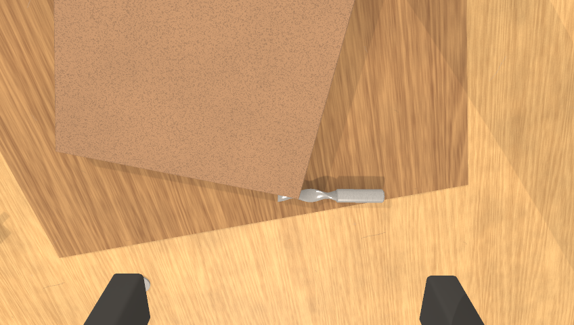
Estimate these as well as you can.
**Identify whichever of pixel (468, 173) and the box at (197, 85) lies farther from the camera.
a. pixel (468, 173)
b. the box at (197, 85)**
a

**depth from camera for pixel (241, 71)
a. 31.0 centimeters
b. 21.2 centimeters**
a

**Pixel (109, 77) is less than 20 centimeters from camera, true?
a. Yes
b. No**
b

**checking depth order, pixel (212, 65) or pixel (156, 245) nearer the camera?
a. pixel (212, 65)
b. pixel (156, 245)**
a

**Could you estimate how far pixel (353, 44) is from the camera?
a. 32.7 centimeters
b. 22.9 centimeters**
a

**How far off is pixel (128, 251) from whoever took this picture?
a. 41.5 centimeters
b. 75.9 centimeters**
a

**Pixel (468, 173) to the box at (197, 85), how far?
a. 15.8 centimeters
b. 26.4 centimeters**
b

